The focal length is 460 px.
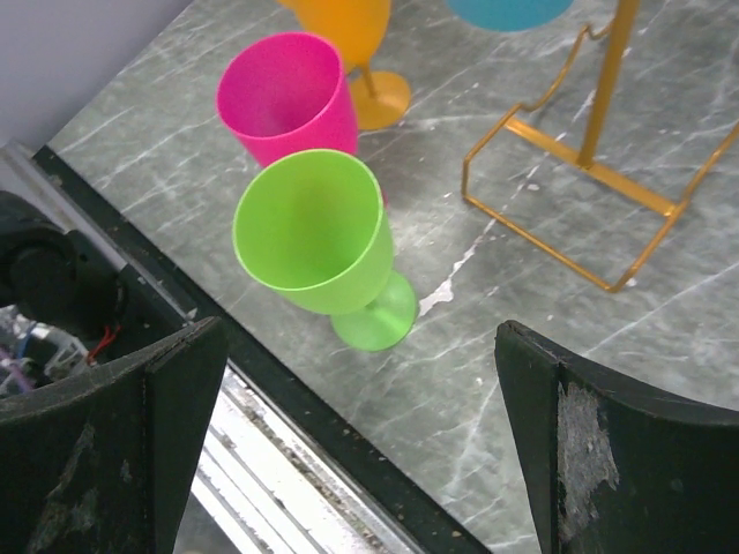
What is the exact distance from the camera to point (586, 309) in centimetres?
35.1

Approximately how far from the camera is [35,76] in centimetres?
54.0

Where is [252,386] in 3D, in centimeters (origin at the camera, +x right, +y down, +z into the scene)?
(-11.1, 9.9, 39.8)

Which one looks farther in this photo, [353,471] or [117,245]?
[117,245]

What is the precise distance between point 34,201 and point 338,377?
1.393ft

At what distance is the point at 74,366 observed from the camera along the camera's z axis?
42.0 cm

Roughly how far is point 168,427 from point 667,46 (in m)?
0.51

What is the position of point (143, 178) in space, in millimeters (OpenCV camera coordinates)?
(-258, -105, 497)

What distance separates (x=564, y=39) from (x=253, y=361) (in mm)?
432

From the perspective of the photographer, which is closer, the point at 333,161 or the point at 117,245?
the point at 333,161

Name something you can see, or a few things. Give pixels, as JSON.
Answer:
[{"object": "green glass", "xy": [313, 236]}]

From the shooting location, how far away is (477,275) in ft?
1.24

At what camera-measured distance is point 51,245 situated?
1.104ft

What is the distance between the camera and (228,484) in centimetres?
35.8

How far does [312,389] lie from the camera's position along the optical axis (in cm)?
37.4

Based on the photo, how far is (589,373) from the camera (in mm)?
95

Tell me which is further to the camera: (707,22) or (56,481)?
(707,22)

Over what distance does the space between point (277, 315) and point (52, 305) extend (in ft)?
0.57
